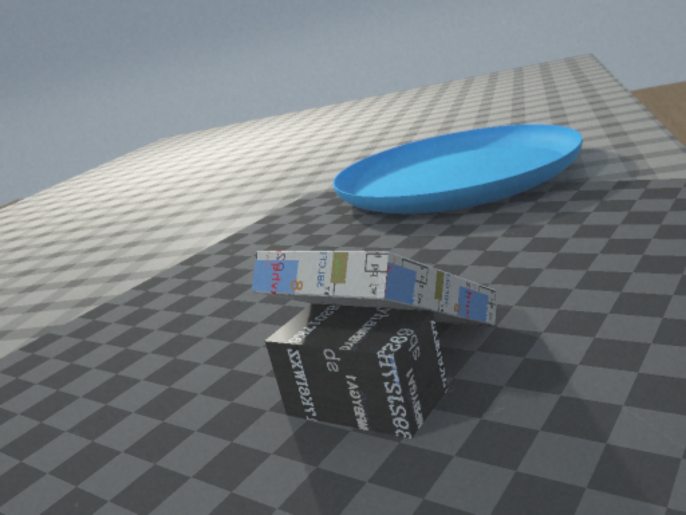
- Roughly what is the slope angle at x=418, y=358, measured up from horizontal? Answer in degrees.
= 90
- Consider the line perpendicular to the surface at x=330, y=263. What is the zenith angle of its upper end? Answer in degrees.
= 57
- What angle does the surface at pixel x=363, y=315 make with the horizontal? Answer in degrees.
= 0
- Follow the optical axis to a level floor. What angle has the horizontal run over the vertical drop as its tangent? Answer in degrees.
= 71
